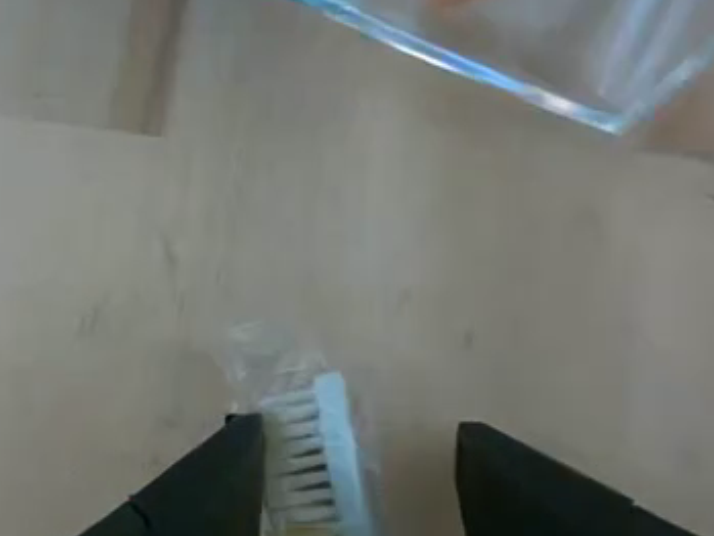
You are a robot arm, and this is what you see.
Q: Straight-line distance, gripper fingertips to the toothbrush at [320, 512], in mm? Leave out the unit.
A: 13
